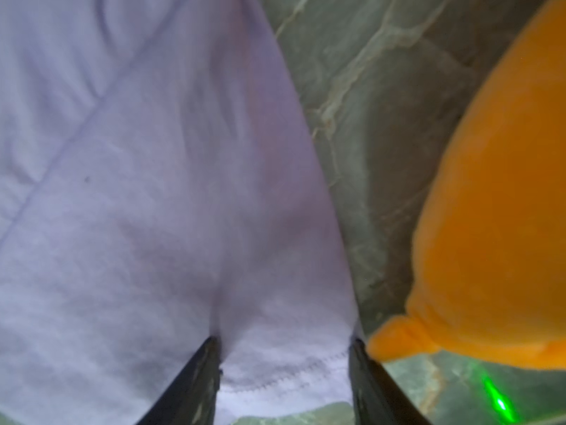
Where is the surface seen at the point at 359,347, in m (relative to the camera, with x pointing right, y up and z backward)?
(0.027, -0.045, -0.084)

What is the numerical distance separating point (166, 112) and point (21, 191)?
2.23 inches

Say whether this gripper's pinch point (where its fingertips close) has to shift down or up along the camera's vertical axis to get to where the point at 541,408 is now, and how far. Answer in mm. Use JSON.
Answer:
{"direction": "down", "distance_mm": 33}

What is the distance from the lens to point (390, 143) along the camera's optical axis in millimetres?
67

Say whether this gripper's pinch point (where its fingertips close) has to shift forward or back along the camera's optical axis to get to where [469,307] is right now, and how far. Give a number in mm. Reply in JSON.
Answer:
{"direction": "back", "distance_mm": 39}

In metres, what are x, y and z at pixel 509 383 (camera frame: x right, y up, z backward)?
(0.099, -0.070, -0.103)

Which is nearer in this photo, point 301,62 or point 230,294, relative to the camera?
point 301,62

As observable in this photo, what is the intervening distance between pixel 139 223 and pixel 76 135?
3.0 centimetres

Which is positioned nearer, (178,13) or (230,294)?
(178,13)

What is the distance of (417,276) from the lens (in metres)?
0.065

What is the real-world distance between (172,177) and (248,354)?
0.078 meters

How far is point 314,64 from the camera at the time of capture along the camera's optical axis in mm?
61

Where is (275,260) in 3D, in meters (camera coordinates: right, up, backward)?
(-0.003, -0.016, -0.085)

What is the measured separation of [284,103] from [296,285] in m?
0.059

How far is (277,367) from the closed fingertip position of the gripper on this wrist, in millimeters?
20

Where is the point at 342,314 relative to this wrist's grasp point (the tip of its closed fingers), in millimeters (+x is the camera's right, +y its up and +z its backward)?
(24, 13, 1)

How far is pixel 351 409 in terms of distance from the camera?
0.116 metres

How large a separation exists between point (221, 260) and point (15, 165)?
0.225 ft

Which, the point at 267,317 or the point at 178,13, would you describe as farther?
the point at 267,317

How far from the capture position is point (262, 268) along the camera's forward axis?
0.087 metres

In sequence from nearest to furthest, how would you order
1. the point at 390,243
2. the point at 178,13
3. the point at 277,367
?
the point at 178,13
the point at 390,243
the point at 277,367

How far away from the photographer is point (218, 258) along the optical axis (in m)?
0.086

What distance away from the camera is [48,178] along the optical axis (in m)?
0.075

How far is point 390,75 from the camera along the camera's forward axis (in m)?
0.061

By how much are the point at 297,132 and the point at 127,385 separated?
13.8 cm

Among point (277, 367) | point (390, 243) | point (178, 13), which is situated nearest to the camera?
point (178, 13)

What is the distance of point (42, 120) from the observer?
0.069 m
